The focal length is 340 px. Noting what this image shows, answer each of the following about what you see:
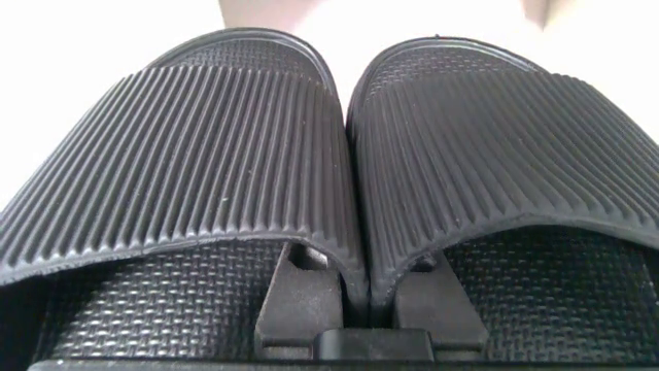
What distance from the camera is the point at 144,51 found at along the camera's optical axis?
310 millimetres

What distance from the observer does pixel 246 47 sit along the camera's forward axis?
13.1cm

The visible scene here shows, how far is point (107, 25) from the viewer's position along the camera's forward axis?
29.4 cm

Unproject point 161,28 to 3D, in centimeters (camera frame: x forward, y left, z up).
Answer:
(27.5, 13.5, 12.6)

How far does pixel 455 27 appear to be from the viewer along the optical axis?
14.35 inches

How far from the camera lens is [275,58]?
5.01 inches

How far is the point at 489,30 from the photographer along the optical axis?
36.4cm

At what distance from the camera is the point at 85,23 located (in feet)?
0.99

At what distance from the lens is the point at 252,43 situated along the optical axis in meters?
0.13

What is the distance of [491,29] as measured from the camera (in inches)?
14.29
